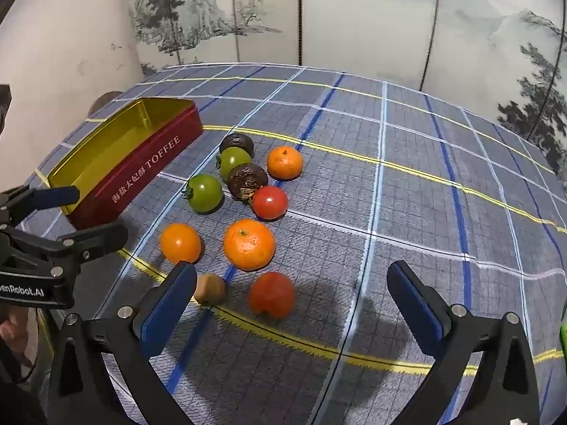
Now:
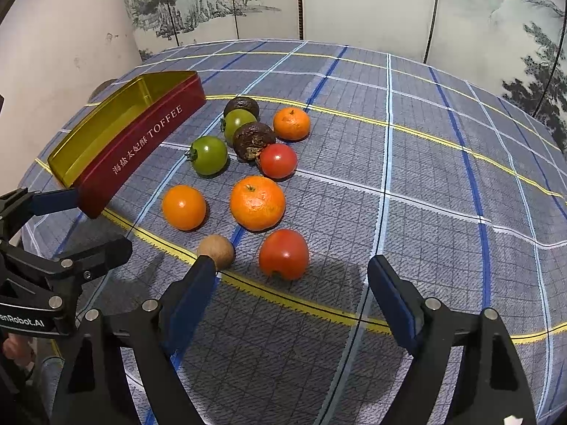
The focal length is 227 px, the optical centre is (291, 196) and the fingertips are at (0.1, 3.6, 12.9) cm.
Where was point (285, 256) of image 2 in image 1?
[273, 296]
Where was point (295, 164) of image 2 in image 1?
[286, 206]
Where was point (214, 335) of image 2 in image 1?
[208, 363]
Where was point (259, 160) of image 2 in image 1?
[251, 200]
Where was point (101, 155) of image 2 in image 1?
[102, 182]
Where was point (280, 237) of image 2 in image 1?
[269, 277]
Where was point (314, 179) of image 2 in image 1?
[304, 220]
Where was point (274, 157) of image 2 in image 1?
[266, 200]
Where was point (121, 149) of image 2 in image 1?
[120, 178]
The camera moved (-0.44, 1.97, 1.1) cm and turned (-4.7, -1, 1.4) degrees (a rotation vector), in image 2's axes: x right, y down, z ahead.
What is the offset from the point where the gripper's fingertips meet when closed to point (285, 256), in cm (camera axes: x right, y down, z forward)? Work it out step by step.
Match in image 1: (273, 296)
Lens distortion: too large to triangulate
Depth ≈ 13.0 cm
Right of the camera = (x - centre x) · depth / focal length = (285 - 291) · 13.0 / 227 = -0.3 cm
Down from the camera = (y - centre y) · depth / focal length = (256 - 196) · 13.0 / 227 = 3.4 cm
Offset = (right, down, depth) - fingertips = (-0.3, 3.4, 13.0) - (0.1, 3.6, 12.9) = (-0.4, -0.2, 0.1) cm
Would closing now pinch that exact spot? yes
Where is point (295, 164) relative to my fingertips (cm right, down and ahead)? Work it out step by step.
Match in image 1: (286, 206)
Lens distortion: small
Without the rotation = (286, 206) rotated by (4.7, 1, -1.4) degrees = (290, 187)
Parallax in y = 187 - 164 = 23 px
Pixels from centre = 187 - 196 = -9 px
Depth = (focal length · move down - pixels from centre · move ahead) / parallax = (227 · 1.97 - (-9) · 1.1) / 23 = (447.19 - (-9.9)) / 23 = 457.09 / 23 = 19.9 cm
Right of the camera = (x - centre x) · depth / focal length = (295 - 291) · 19.9 / 227 = 0.4 cm
Down from the camera = (y - centre y) · depth / focal length = (164 - 196) · 19.9 / 227 = -2.8 cm
Offset = (right, down, depth) - fingertips = (0.4, -2.8, 19.9) - (0.1, 3.6, 12.9) = (0.3, -6.4, 7.0) cm
Would closing now pinch that exact spot? no
